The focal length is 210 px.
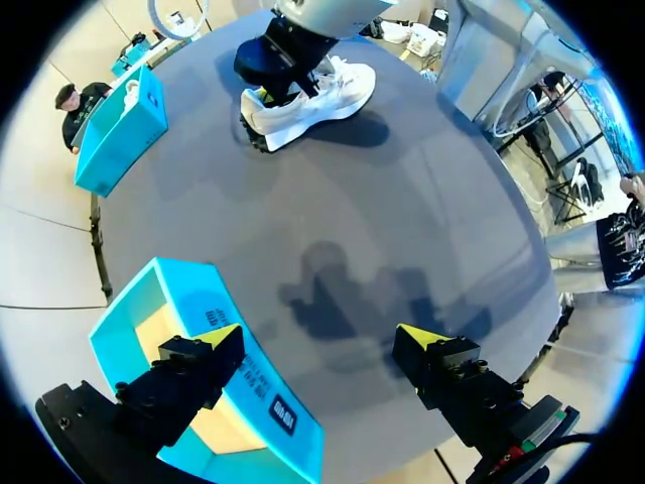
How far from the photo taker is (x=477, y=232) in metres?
0.319

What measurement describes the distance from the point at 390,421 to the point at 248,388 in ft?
0.897

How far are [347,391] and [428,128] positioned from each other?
52.2 centimetres

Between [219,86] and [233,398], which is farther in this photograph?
[219,86]

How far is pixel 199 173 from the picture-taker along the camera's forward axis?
0.363 m

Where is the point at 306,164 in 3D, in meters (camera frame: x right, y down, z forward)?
(-0.024, -0.142, 0.351)

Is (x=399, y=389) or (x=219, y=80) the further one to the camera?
(x=219, y=80)

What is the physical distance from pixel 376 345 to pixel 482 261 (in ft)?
0.811

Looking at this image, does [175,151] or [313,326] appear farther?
[175,151]

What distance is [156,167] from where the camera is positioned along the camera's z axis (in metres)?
0.377

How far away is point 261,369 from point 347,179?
1.083 feet

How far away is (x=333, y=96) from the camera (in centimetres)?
30.1

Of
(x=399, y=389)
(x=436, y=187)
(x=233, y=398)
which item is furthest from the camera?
(x=436, y=187)

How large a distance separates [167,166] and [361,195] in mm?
432

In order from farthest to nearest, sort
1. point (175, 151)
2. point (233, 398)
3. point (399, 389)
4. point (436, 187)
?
point (175, 151), point (436, 187), point (399, 389), point (233, 398)

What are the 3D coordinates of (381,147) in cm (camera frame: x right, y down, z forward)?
(11.1, -18.1, 34.9)

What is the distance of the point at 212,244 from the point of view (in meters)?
0.340

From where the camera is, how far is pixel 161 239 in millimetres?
349

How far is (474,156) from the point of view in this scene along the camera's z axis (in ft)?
1.110

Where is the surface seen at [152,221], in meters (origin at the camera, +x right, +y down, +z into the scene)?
(-0.366, -0.056, 0.357)

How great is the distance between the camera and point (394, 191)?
1.104 ft

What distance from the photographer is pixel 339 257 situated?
1.072ft

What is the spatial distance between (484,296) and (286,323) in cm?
35.9
